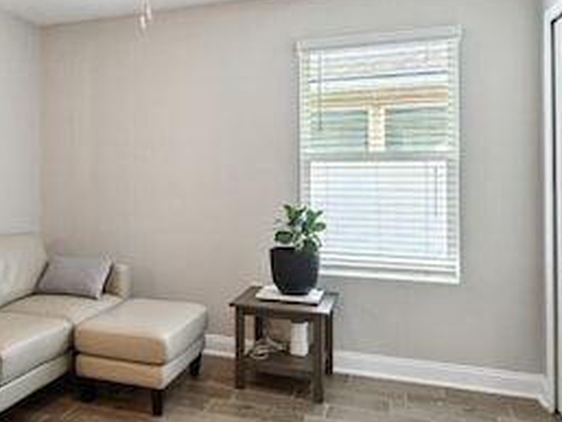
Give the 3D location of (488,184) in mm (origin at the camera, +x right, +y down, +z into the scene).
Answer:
(1204, -180, 3966)

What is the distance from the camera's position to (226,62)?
4171 millimetres

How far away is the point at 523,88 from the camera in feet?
12.8

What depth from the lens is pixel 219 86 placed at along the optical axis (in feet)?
13.8

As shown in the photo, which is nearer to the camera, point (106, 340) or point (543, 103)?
point (106, 340)

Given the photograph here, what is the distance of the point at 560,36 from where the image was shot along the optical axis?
350cm

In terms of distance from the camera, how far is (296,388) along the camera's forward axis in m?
3.82

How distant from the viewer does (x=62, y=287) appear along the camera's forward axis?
383 cm

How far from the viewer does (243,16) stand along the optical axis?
413cm

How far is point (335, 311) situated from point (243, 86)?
1710 mm

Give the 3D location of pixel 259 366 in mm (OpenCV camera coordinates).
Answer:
(-183, 968, 3700)

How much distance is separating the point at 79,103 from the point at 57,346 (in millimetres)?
2135

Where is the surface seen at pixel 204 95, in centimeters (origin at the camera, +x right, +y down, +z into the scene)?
(-60, -88, 421)

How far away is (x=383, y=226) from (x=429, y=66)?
1.07m

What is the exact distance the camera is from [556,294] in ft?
12.1

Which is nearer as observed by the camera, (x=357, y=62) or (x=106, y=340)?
(x=106, y=340)

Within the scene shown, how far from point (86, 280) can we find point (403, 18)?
2768 millimetres

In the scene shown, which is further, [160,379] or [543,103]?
[543,103]

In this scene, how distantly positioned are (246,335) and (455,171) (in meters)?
1.72

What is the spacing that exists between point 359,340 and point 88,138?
2.52 metres

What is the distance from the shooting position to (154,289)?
4375 mm
